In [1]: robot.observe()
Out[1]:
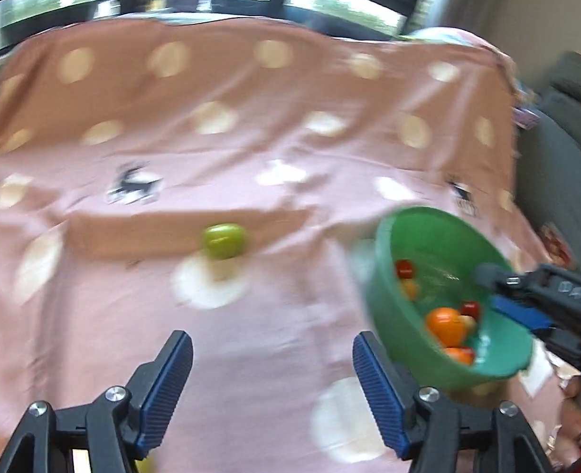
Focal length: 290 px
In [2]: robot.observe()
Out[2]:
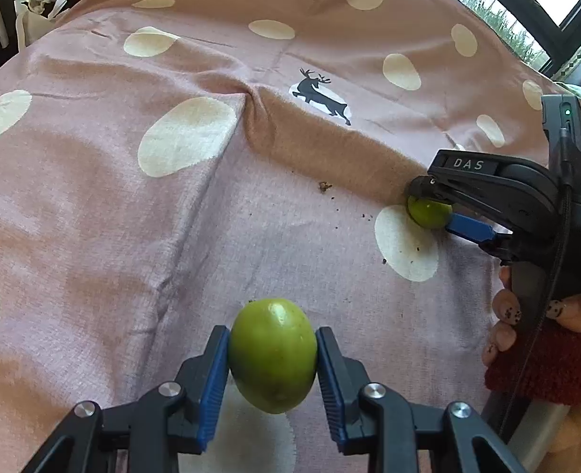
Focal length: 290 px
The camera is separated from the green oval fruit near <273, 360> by 93 millimetres.
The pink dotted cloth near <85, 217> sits 136 millimetres from the camera.
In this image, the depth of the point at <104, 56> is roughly 208 millimetres.
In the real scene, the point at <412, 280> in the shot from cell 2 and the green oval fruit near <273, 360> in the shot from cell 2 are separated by 143 millimetres, point to point.
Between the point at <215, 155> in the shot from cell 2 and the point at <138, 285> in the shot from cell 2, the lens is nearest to the point at <138, 285> in the shot from cell 2.
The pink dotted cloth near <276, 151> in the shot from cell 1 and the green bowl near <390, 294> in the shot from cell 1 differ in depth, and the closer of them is the green bowl.
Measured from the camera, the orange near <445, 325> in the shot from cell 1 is 239 millimetres away.
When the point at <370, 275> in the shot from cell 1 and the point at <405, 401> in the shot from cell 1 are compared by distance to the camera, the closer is the point at <405, 401> in the shot from cell 1.
